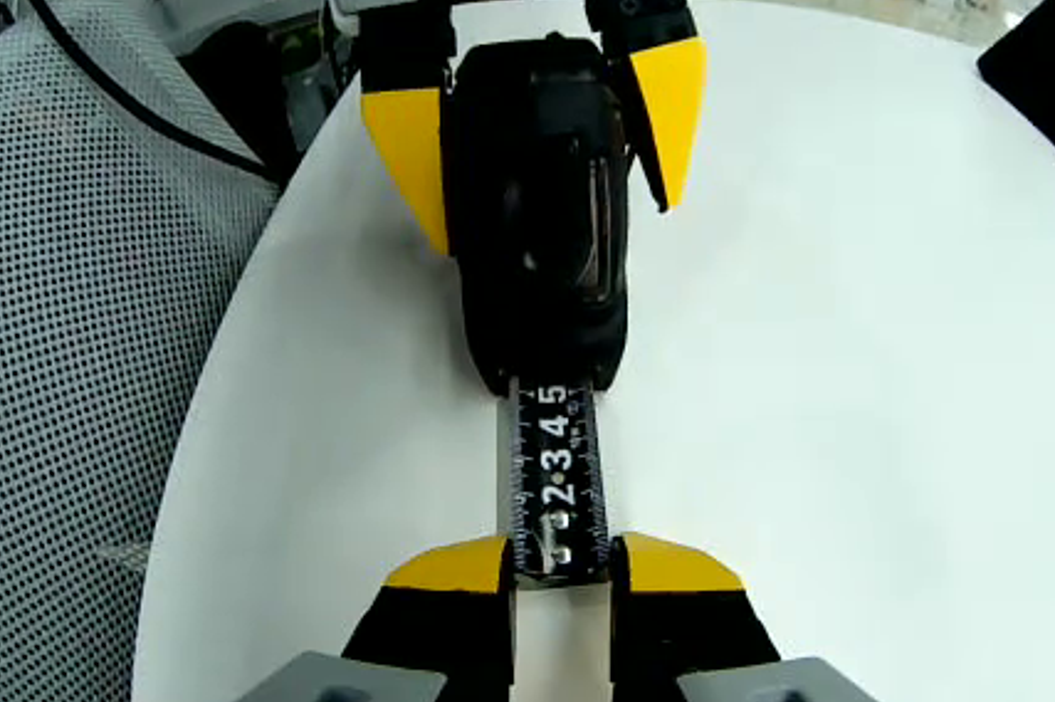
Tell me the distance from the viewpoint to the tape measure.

Roughly 0.129 m.

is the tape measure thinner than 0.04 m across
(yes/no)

Yes.

